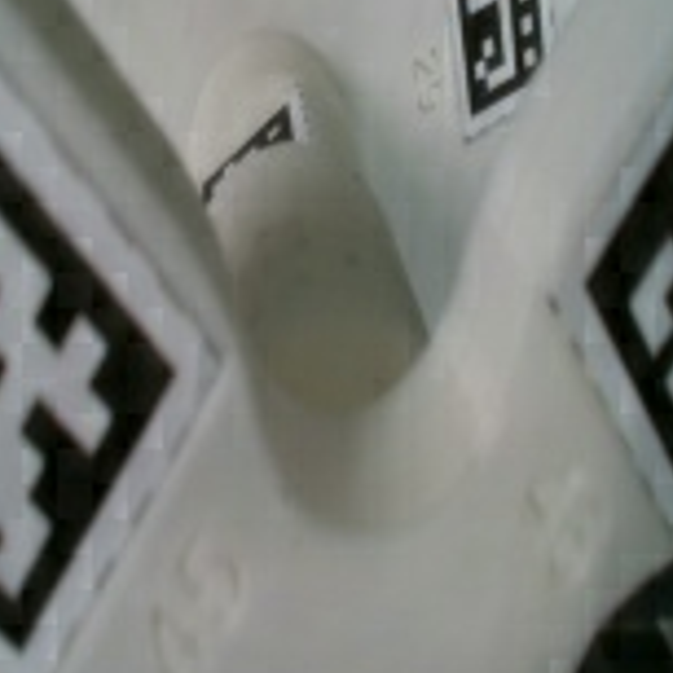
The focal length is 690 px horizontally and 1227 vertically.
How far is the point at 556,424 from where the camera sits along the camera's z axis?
6.5 cm

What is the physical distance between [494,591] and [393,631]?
0.01 metres

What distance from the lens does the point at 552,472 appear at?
0.219 ft

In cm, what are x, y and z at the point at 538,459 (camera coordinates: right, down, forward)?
(1.9, 0.6, 6.6)

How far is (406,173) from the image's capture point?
0.17 meters

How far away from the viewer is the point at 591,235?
60 millimetres

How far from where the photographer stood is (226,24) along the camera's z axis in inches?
6.17

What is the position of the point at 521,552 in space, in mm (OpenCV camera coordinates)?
(18, 12, 69)

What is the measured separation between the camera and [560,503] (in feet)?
0.22

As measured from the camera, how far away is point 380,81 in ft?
0.54

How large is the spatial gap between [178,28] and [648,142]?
0.12 meters

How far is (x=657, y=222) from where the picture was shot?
61mm

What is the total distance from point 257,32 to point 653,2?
11.2 cm

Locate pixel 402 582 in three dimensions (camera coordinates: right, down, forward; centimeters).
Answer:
(0.6, 1.3, 6.7)

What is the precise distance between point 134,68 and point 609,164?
12.2 cm

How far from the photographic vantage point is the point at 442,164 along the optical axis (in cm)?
17.2
